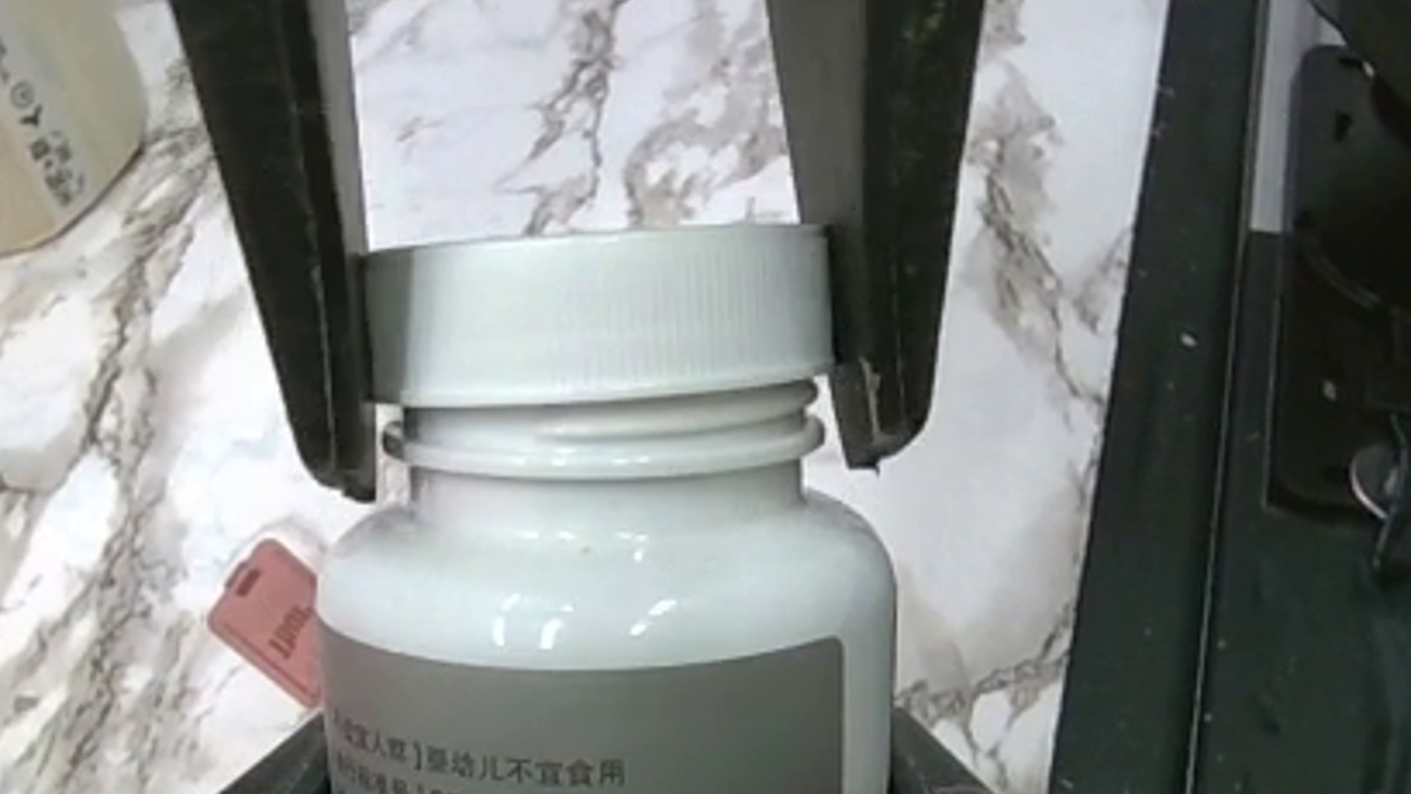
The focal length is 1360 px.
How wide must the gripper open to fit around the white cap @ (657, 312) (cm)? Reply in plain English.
I'd estimate 1.1 cm.
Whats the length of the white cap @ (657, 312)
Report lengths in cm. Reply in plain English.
Around 3.5 cm, longest side.
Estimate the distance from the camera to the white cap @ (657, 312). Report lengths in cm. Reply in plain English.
Looks like 9.7 cm.
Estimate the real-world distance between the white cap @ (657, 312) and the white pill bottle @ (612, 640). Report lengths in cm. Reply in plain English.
It comes to 2.4 cm.
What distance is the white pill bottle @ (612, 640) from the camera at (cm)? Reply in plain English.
9.6 cm.
